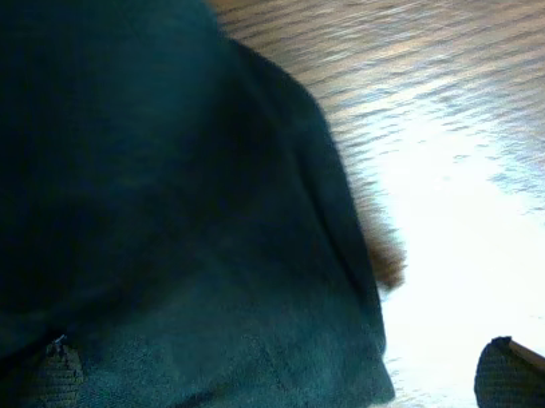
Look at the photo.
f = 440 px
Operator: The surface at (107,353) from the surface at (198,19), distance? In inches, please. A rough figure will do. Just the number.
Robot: 3
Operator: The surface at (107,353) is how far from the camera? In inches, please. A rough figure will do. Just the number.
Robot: 4
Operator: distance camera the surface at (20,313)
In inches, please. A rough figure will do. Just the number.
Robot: 4
